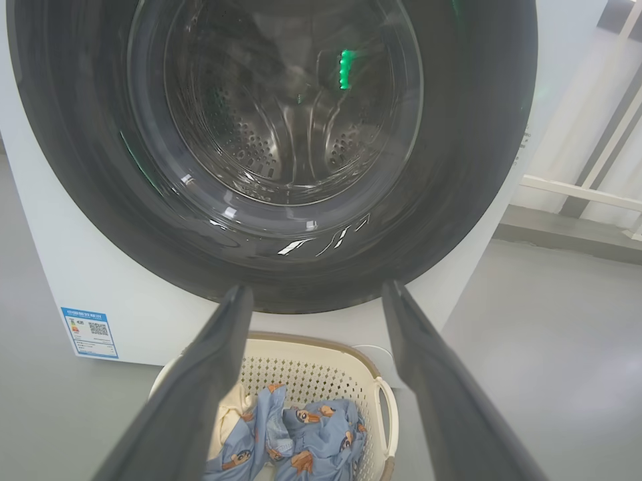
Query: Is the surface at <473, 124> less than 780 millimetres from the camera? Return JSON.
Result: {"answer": true}
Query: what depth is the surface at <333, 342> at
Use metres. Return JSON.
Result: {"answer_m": 0.526}
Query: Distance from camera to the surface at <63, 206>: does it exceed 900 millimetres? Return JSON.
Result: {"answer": false}
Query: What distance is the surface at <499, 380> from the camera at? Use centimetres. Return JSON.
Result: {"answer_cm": 69.3}
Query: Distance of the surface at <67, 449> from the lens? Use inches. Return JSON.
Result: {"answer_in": 17.5}
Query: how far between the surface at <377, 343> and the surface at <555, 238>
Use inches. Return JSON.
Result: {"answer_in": 47.3}
